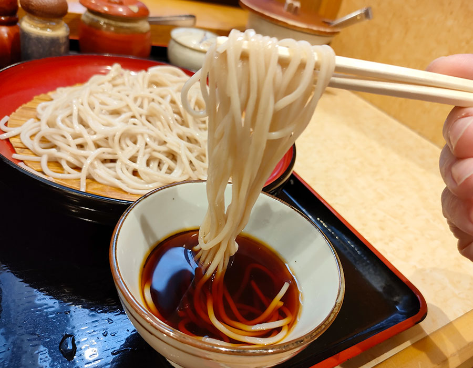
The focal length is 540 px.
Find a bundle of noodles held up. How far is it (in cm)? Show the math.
Location: (247, 161)
Edges: (224, 343), (266, 38)
Apparent size = √((266 − 224)² + (343 − 38)²) = 308 px
True size ≈ 16.4 cm
Depth = focal length × true size ÷ apparent size = 540 × 16.4 ÷ 308 = 28.8 cm
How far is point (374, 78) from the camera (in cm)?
28.9
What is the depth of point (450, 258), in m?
0.398
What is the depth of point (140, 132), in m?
0.396
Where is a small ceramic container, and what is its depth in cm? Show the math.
Location: (189, 47)
Edges: (169, 60), (212, 32)
Apparent size = √((212 − 169)² + (60 − 32)²) = 51 px
True size ≈ 4.9 cm
Depth = focal length × true size ÷ apparent size = 540 × 4.9 ÷ 51 = 51.9 cm
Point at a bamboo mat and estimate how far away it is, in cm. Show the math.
Location: (54, 166)
Edges: (11, 114), (135, 200)
Apparent size = √((135 − 11)² + (200 − 114)²) = 151 px
True size ≈ 10.4 cm
Depth = focal length × true size ÷ apparent size = 540 × 10.4 ÷ 151 = 37.2 cm
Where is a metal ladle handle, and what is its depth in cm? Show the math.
Location: (174, 20)
Edges: (147, 20), (195, 20)
Apparent size = 195 − 147 = 48 px
True size ≈ 5.1 cm
Depth = focal length × true size ÷ apparent size = 540 × 5.1 ÷ 48 = 57.4 cm
